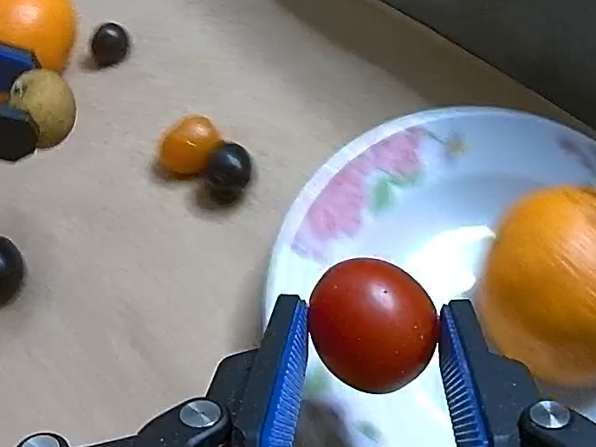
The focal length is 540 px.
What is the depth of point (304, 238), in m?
0.187
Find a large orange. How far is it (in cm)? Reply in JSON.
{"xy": [573, 289], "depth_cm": 15.3}
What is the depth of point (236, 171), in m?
0.214
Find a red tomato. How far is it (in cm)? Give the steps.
Location: (371, 317)
Edge pixels: (317, 285), (425, 364)
Size in the image = √((425 - 317)² + (364 - 285)²) = 134 px
Physical size ≈ 3.1 cm
Distance = focal length × physical size / size in the image = 540 × 3.1 / 134 = 12.5 cm
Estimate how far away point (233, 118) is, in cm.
25.1
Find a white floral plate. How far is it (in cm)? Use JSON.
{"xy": [418, 191], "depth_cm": 21.8}
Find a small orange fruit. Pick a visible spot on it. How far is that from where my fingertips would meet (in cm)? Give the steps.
Where the fingertips would meet: at (371, 326), depth ≈ 12.9 cm
Small orange fruit: at (188, 145), depth ≈ 22.1 cm
Ahead = object depth - fingertip depth = 22.1 - 12.9 = 9.2 cm
Right of the fingertips ≈ -7.8 cm
Down from the fingertips ≈ -5.1 cm
Straight-line distance = √(ahead² + right² + down²) = √(9.2² + (-7.8)² + (-5.1)²) = 13.1 cm
